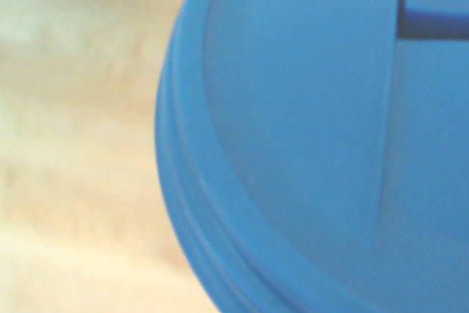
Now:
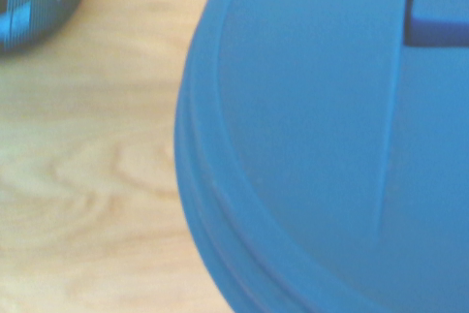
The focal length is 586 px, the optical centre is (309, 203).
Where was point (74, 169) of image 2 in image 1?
[100, 53]
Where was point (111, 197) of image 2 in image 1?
[122, 81]
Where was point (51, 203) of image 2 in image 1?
[76, 74]
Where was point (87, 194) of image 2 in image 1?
[104, 75]
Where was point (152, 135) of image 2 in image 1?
[167, 42]
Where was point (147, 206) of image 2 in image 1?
[146, 95]
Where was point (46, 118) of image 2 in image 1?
[90, 10]
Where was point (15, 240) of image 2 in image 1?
[41, 95]
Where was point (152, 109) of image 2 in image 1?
[173, 22]
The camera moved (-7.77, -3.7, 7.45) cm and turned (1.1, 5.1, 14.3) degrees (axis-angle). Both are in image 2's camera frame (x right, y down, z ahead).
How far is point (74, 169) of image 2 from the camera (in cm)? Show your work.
Same point in image 1: (100, 53)
Lens distortion: small
Corrected for the turn = (100, 53) rotated by (-1.1, -5.1, -14.3) degrees = (10, 124)
Parallax in x = 10 - 74 = -64 px
Pixels from centre = 10 - 309 = -299 px
Depth = (focal length * move right - pixels from centre * move ahead) / parallax = (586 * (-7.77) - (-299) * 7.45) / (-64) = (-4553.22 - (-2227.55)) / (-64) = -2325.67 / (-64) = 36.3 cm
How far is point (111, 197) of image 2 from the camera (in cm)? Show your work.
Same point in image 1: (122, 81)
Lens distortion: small
Corrected for the turn = (122, 81) rotated by (-1.1, -5.1, -14.3) degrees = (40, 147)
Parallax in x = 40 - 111 = -71 px
Pixels from centre = 40 - 309 = -269 px
Depth = (focal length * move right - pixels from centre * move ahead) / parallax = (586 * (-7.77) - (-269) * 7.45) / (-71) = (-4553.22 - (-2004.05)) / (-71) = -2549.17 / (-71) = 35.9 cm
